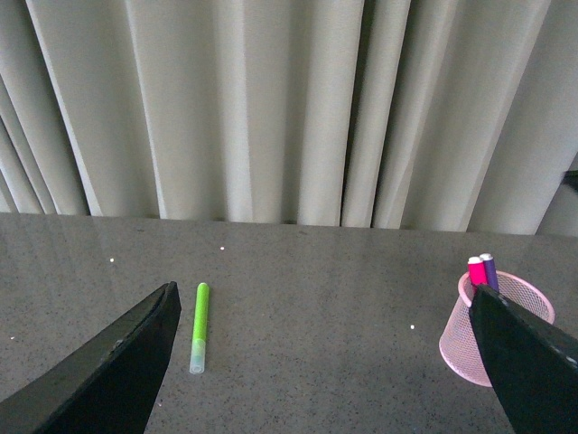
<question>If the hand keeps moving straight where it points, how far until the fingertips are level with the purple pen at pixel column 488, row 268 in centimeters?</question>
<answer>21.8 cm</answer>
<question>Can you confirm the purple pen at pixel column 488, row 268 lies to the right of the end effector?</question>
<answer>yes</answer>
